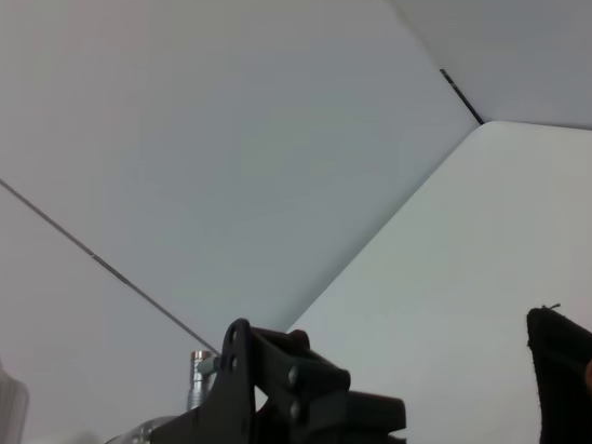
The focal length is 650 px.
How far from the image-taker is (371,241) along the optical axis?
0.737 meters

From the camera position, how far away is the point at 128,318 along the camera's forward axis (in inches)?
26.86

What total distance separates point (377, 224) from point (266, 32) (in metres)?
0.243

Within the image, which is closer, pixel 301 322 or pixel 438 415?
pixel 438 415

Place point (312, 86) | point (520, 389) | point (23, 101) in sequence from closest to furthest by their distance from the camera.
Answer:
point (520, 389) < point (23, 101) < point (312, 86)

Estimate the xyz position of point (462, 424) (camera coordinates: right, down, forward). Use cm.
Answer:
(11.9, 14.4, 46.3)

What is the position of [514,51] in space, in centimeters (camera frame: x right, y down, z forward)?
(19.6, -15.3, 58.5)

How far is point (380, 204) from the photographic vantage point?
2.432 ft

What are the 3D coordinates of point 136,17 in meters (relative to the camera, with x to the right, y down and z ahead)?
(-0.147, -0.189, 0.619)

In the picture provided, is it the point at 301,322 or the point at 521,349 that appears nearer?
the point at 521,349

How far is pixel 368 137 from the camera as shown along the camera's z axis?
71.7 cm

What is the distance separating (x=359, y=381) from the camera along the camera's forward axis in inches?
22.80

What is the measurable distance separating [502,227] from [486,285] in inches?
2.69

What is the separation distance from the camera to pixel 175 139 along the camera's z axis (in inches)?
25.82

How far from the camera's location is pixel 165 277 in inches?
27.03

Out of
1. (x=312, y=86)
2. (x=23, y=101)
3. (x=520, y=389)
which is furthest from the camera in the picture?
(x=312, y=86)

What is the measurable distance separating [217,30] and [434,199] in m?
0.284

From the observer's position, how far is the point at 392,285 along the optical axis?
2.116 ft

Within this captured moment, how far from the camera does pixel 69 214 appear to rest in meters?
0.642

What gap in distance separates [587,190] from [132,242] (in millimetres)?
429

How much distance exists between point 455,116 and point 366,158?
116 mm

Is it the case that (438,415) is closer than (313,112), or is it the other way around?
(438,415)

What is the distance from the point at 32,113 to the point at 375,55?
344 mm
